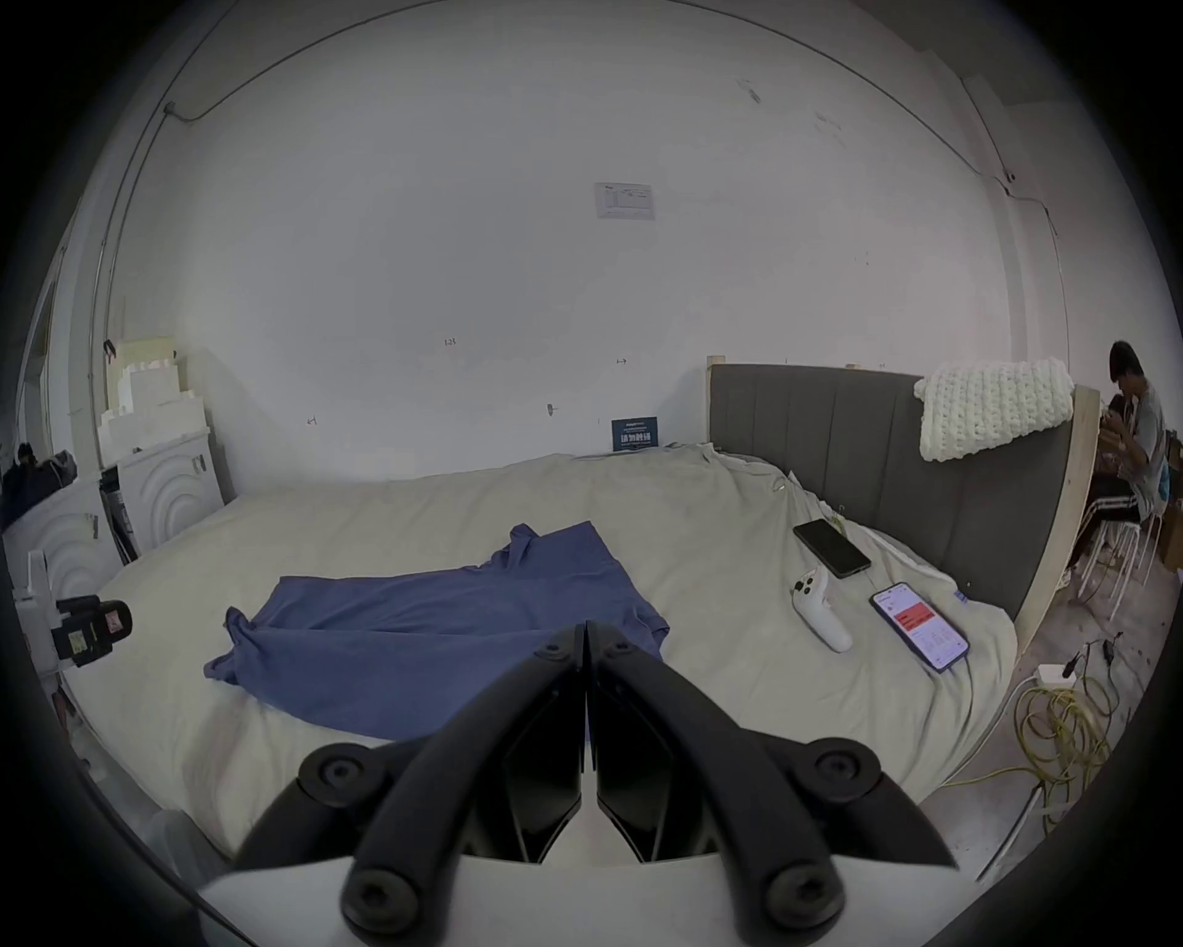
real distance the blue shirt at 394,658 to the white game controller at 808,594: 54.0 centimeters
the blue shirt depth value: 36.0 centimeters
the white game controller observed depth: 38.5 centimeters
